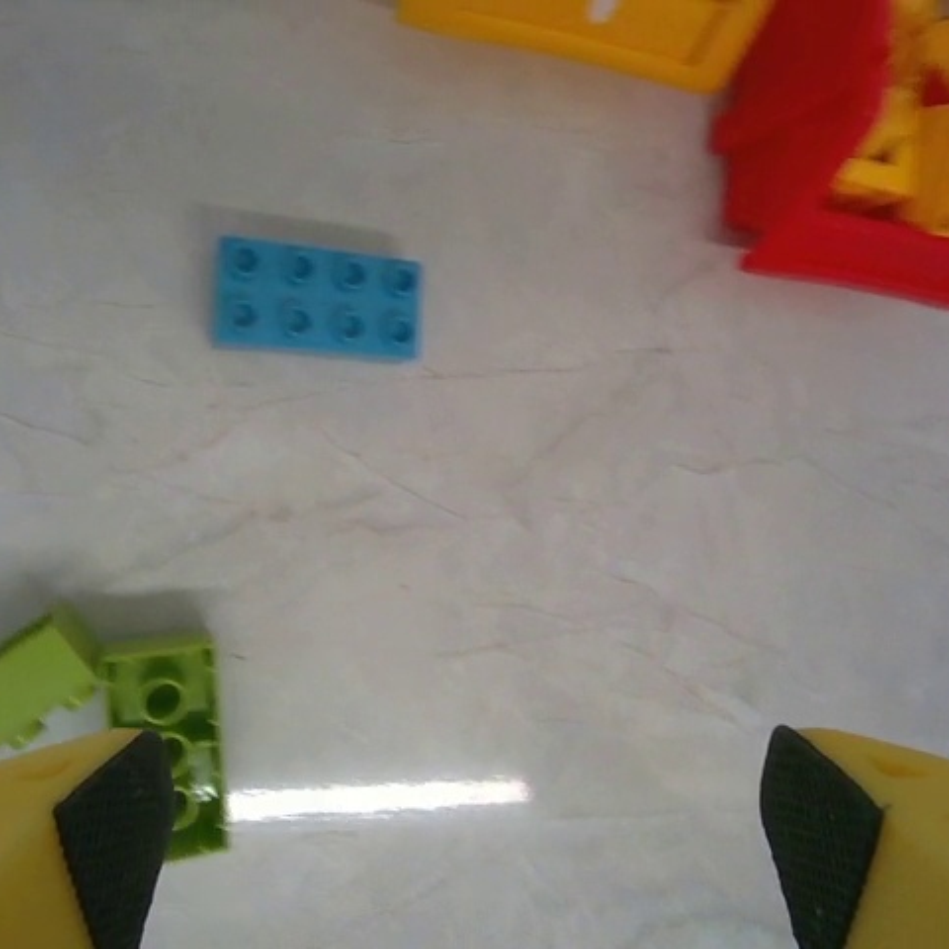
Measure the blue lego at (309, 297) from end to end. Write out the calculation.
Physical size ≈ 6.2 cm
Endpoints: (217, 290), (420, 307)
Size in the image = √((420 − 217)² + (307 − 290)²) = 204 px
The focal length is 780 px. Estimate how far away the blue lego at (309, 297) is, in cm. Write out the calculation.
Depth = focal length × physical size / size in the image = 780 × 6.2 / 204 = 23.7 cm
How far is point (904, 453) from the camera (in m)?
0.36
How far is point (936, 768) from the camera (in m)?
0.08
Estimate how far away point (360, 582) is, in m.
0.27
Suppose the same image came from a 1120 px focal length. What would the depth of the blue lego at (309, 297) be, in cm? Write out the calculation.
Depth = focal length × physical size / size in the image = 1120 × 6.2 / 204 = 34.0 cm
